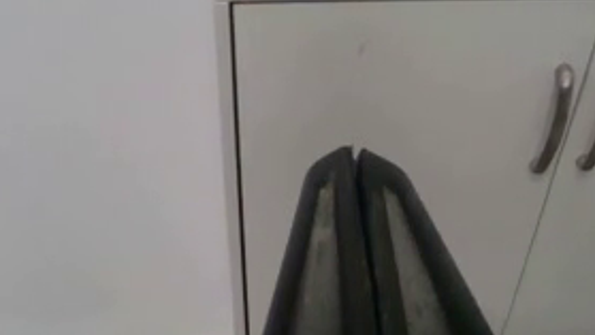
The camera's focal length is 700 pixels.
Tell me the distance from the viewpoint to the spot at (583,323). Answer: Roughly 73.7 centimeters
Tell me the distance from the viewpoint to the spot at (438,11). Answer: Roughly 49.2 centimeters
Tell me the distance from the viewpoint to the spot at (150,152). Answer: Roughly 91.6 centimeters
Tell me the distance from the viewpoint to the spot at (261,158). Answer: Roughly 54.8 centimeters
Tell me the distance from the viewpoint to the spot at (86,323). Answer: Roughly 110.5 centimeters
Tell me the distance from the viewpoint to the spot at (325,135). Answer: Roughly 54.4 centimeters
